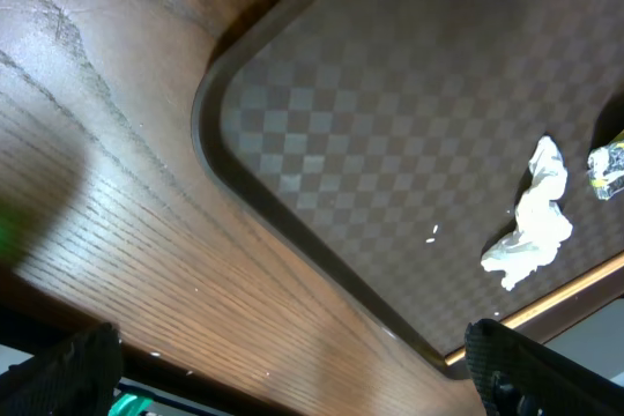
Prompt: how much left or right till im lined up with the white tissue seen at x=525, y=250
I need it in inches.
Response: Right by 7.2 inches

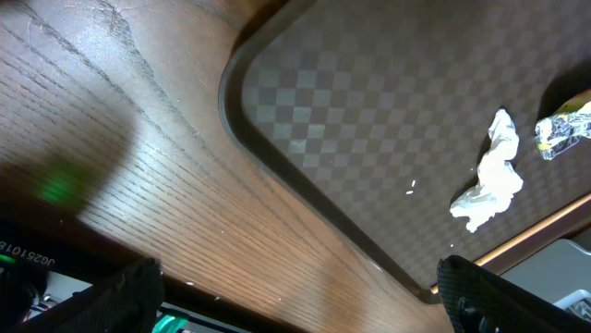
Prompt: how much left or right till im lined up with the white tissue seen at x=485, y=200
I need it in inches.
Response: Right by 7.2 inches

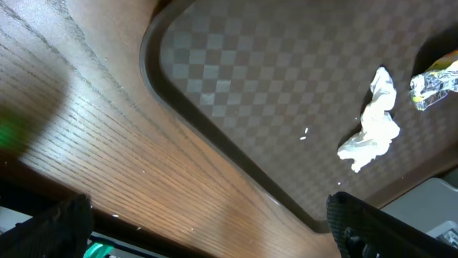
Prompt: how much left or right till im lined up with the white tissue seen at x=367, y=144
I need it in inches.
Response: Right by 7.1 inches

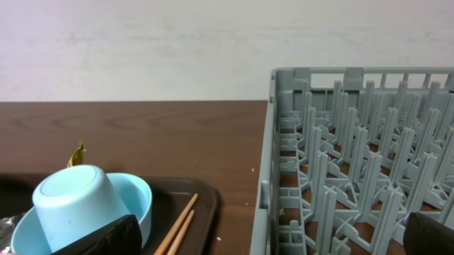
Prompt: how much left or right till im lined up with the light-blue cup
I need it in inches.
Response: Left by 6.3 inches

